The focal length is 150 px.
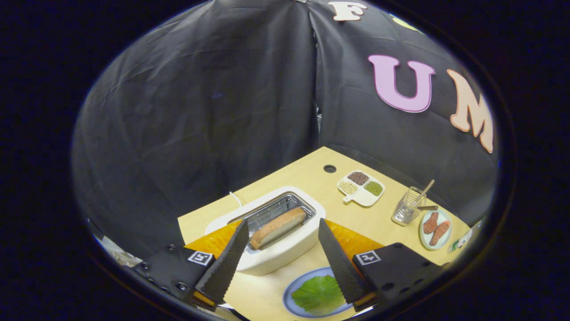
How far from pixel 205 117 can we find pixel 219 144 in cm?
15.8

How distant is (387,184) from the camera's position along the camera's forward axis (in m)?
0.498

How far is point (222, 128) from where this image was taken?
0.585 meters

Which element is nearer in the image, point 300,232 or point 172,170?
point 300,232

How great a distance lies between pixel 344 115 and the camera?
0.719 metres

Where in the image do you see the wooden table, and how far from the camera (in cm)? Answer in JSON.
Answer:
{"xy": [307, 176], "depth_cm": 58.5}

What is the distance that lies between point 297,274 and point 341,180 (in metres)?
0.397

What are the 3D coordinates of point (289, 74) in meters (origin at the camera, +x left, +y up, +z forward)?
(-0.006, 0.564, 0.637)

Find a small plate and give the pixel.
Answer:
(435, 229)

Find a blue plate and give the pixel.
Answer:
(289,298)

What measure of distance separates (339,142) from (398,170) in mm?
396

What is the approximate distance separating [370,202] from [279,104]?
2.186 feet

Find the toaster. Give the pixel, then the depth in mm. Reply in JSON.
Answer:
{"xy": [271, 254], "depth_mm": 178}

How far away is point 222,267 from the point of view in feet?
0.204

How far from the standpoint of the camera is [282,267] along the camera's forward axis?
0.921 feet

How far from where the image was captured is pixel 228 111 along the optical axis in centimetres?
56.7

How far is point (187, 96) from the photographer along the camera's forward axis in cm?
40.6

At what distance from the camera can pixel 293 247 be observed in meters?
0.197

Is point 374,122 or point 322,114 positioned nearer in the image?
point 374,122

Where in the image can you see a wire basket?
[407, 207]

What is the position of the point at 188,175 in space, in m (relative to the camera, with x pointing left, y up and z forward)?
(0.451, -0.048, 0.548)
